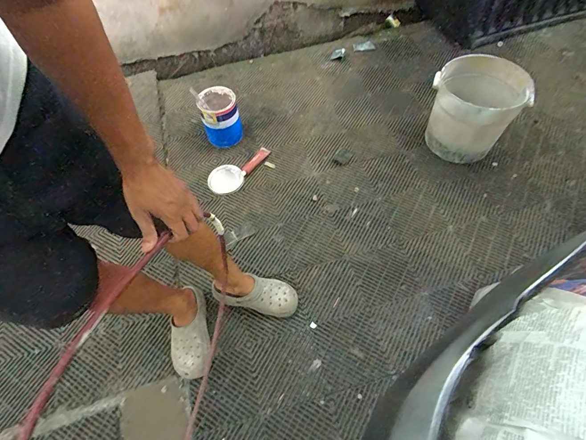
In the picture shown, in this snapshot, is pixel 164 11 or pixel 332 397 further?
pixel 164 11

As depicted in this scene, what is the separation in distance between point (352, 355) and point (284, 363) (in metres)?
0.215

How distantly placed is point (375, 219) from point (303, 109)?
82.4 centimetres

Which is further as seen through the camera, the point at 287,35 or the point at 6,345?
the point at 287,35

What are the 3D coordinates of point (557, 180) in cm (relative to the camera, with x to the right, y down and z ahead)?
(95.7, -14.4, 119.4)

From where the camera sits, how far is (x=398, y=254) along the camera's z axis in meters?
1.232

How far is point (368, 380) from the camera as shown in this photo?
989 mm

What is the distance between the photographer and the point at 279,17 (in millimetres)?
2050

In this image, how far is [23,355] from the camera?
1100 mm

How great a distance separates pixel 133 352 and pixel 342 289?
2.379 ft

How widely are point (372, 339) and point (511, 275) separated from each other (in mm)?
570

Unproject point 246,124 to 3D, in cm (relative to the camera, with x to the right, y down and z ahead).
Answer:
(-23.0, -47.4, 163.1)

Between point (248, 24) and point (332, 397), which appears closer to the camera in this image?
point (332, 397)

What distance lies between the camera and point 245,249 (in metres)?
1.234

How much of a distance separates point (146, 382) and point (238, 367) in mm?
289

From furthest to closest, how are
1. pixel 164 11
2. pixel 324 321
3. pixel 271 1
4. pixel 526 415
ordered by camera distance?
pixel 271 1, pixel 164 11, pixel 324 321, pixel 526 415

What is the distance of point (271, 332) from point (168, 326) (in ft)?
1.170

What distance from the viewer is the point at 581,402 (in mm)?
300

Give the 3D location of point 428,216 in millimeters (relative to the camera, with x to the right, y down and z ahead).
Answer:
(543, -15, 1324)

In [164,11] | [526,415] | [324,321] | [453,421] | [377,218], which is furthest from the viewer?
[164,11]

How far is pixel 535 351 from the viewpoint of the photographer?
0.356m

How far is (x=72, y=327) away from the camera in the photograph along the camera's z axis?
110.3cm

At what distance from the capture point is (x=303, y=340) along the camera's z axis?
3.505 feet
